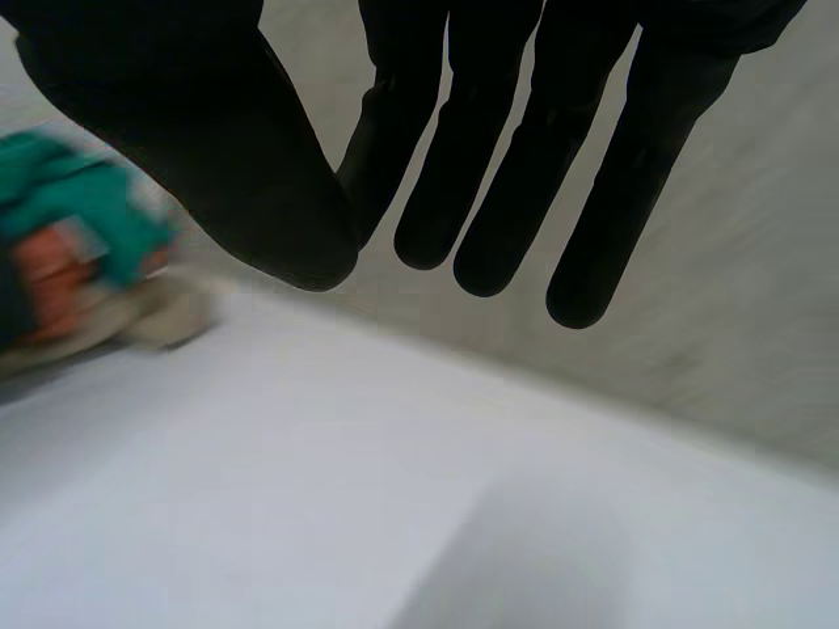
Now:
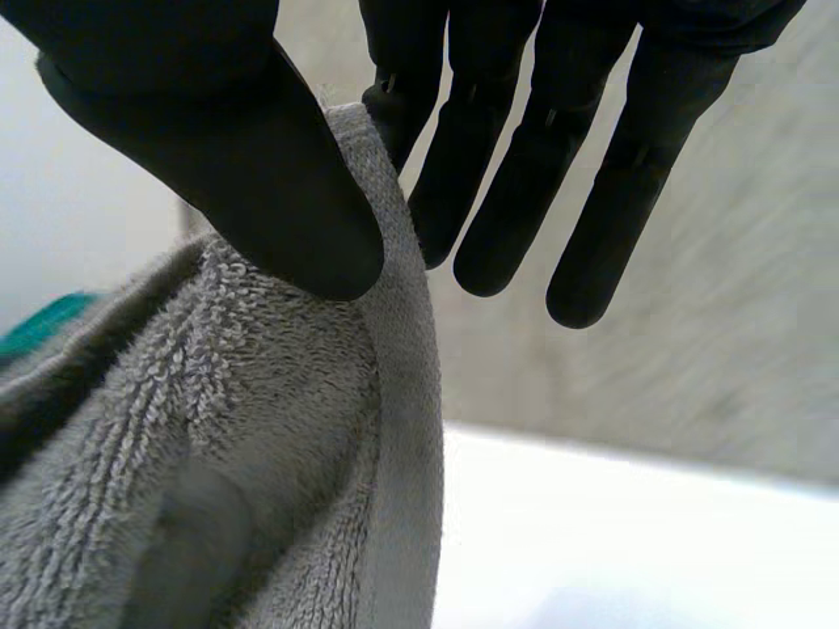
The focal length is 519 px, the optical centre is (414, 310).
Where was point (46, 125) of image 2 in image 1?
out of view
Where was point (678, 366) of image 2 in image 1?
[645, 313]
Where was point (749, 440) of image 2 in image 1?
[697, 396]
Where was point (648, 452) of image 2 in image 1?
[598, 395]
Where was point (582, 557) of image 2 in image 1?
[514, 475]
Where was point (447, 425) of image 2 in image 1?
[405, 340]
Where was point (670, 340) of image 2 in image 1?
[643, 285]
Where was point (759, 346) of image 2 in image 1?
[729, 305]
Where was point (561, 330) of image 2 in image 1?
[537, 260]
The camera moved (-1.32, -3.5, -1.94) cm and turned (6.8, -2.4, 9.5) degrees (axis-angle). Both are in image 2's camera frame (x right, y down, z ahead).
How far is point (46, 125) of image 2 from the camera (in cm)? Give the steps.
In image 1: out of view, so can't triangulate
Depth ~ 69.6 cm
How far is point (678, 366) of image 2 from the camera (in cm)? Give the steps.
In image 1: (645, 313)
Lens distortion: small
Without the rotation = (645, 313) rotated by (-6.8, 2.4, -9.5) degrees = (675, 334)
Parallax in y = 334 - 366 = -32 px
Pixels from centre = 334 - 310 = 24 px
Depth = (focal length * move down - pixels from centre * move ahead) / parallax = (519 * (-3.5) - 24 * (-1.94)) / (-32) = (-1816.5 - (-46.56)) / (-32) = -1769.94 / (-32) = 55.3 cm
